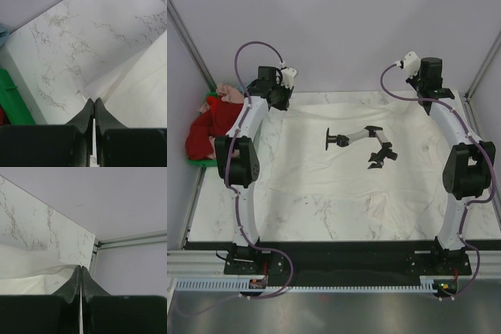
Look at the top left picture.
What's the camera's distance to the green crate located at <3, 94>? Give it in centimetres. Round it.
Approximately 24 cm.
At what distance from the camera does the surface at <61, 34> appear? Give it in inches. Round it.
Approximately 11 in.
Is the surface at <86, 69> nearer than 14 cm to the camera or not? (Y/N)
N.
